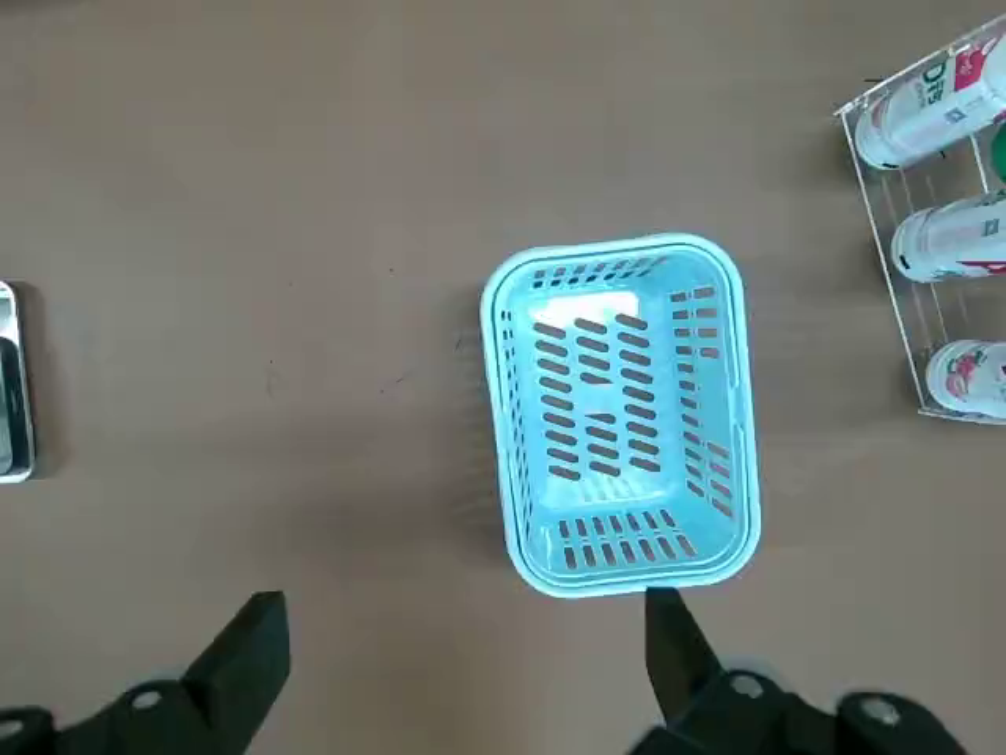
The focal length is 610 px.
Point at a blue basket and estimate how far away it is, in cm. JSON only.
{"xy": [623, 419], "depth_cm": 61.6}
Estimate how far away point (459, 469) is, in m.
0.629
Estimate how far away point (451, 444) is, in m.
0.627
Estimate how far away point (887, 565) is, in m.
0.628
